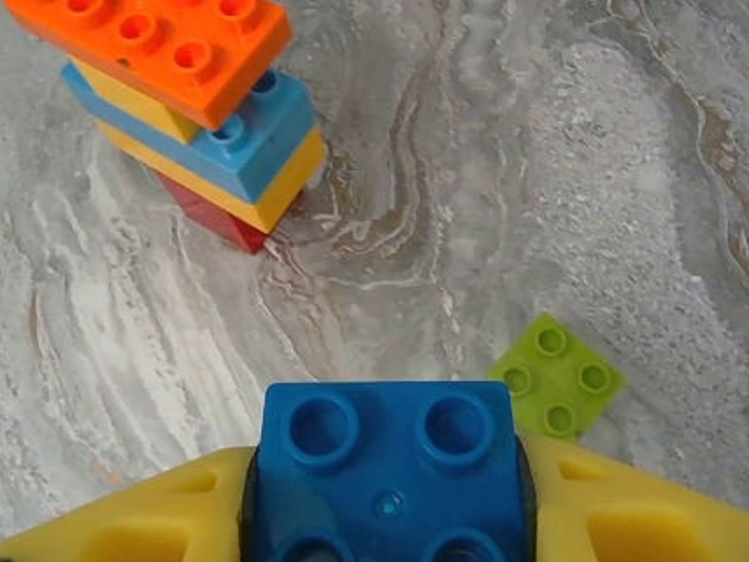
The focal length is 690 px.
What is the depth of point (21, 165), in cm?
26.8
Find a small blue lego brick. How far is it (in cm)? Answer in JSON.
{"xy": [392, 510], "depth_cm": 7.8}
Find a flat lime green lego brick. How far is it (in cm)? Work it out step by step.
Pixel: (556, 373)
Edge pixels: (509, 347), (593, 421)
Size in the image = sqrt((593 - 509)**2 + (421 - 347)**2) = 112 px
True size ~ 3.1 cm
Distance = focal length * true size / size in the image = 690 * 3.1 / 112 = 19.1 cm
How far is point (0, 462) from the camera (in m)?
0.221
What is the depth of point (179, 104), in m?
0.152
